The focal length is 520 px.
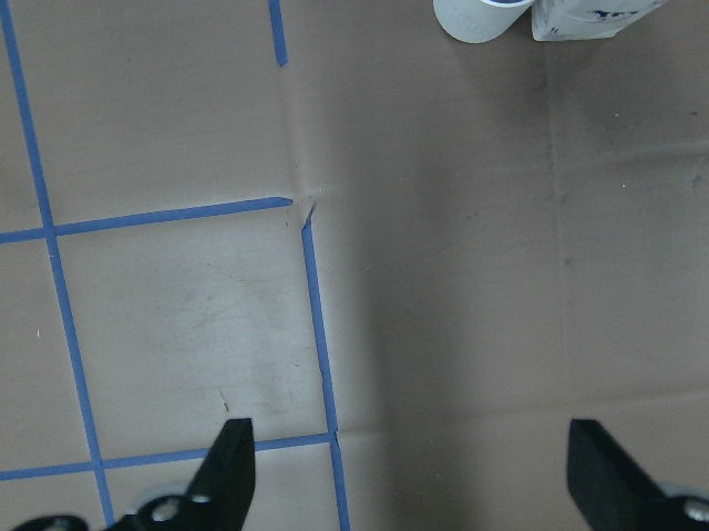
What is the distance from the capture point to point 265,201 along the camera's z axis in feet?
1.568

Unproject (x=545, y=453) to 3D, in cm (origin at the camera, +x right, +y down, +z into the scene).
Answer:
(18.2, 18.9, 51.9)

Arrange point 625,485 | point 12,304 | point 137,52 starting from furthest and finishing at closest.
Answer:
point 12,304, point 137,52, point 625,485

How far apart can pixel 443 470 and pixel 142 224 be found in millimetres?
378

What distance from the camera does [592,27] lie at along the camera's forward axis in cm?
42.8

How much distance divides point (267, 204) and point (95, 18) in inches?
8.58

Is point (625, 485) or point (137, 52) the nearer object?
point (625, 485)

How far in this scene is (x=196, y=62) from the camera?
1.502ft

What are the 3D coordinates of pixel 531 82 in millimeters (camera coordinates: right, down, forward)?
(151, -165, 466)

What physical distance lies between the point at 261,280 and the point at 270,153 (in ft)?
0.388

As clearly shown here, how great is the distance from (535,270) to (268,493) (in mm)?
343

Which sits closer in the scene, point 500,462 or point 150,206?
point 150,206

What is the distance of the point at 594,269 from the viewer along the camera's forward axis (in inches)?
19.41

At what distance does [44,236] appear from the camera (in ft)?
1.573

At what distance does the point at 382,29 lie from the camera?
457mm

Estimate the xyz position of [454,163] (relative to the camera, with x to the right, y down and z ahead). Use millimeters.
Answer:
(83, -94, 476)

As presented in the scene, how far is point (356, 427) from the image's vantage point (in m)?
0.510

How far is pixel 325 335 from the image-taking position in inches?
19.57

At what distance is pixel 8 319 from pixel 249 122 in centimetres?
29.7

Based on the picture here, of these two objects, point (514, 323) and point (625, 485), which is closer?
point (625, 485)

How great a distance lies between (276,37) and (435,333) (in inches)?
12.11

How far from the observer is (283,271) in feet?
1.599

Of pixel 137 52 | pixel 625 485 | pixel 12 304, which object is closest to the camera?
pixel 625 485
